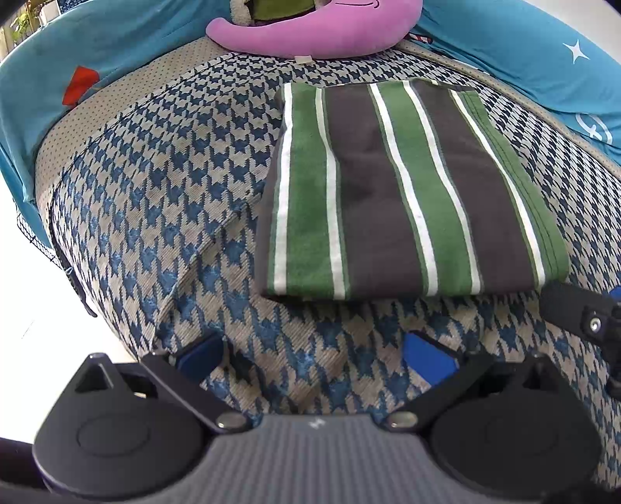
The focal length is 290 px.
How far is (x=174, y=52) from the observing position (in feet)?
0.947

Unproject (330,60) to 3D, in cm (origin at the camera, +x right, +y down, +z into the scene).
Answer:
(1.8, -26.2, 29.8)

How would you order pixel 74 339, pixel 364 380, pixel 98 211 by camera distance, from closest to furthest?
pixel 364 380 < pixel 98 211 < pixel 74 339

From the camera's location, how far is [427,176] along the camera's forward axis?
177 mm

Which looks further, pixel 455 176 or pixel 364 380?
pixel 455 176

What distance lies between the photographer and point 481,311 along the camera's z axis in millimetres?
153

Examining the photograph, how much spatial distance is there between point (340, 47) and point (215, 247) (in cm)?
30.3

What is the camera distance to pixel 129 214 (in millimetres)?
182

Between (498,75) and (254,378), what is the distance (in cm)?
49.9

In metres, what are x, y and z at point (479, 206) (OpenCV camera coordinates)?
(0.103, -0.038, 0.160)

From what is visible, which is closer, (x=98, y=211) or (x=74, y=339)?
(x=98, y=211)

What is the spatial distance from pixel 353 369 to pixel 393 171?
129mm

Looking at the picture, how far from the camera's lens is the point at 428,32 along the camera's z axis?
0.320m

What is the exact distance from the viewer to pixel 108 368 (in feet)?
0.216

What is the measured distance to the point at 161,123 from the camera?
0.747 feet

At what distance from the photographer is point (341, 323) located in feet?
0.489

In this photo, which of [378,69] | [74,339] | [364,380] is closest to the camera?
[364,380]

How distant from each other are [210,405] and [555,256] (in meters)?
0.189

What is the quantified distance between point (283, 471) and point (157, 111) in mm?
325

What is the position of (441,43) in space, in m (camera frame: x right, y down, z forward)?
(0.198, -0.355, 0.324)

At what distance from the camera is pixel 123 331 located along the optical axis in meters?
0.169

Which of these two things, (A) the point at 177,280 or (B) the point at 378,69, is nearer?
(A) the point at 177,280

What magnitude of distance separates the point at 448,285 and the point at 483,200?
6.9 centimetres
